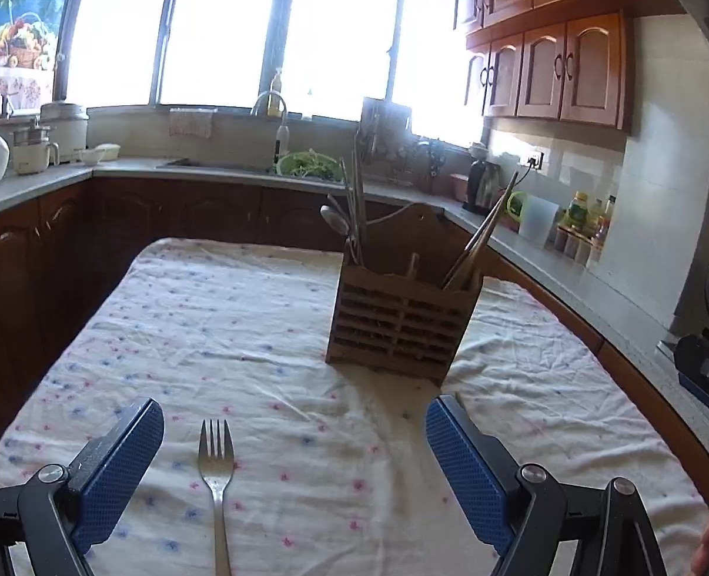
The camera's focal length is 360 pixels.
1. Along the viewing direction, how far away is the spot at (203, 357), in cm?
~35.4 cm
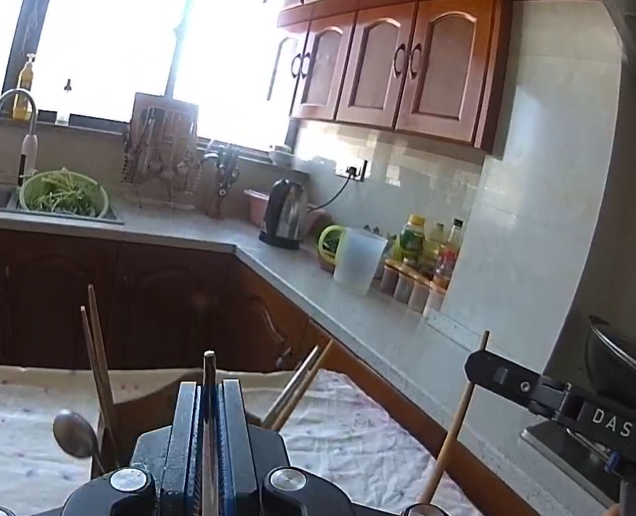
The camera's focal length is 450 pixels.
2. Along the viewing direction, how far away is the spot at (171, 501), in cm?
~6.8 cm
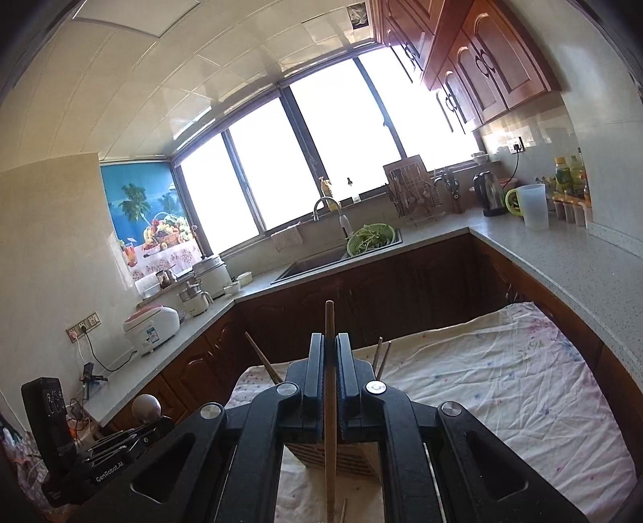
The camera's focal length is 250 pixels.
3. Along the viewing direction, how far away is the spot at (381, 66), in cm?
~141.3 cm
